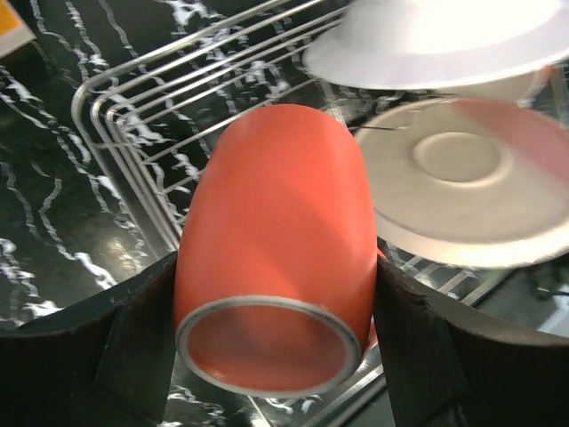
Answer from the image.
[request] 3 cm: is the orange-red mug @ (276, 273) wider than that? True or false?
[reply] true
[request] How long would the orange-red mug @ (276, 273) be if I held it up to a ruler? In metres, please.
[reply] I'd put the orange-red mug @ (276, 273) at 0.116 m.
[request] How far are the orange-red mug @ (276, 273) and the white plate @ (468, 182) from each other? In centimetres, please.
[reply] It comes to 24.1 cm.
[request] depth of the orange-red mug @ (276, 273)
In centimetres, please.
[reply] I'd say 9.4 cm.
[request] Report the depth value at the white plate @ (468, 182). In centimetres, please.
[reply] Roughly 27.7 cm from the viewpoint.
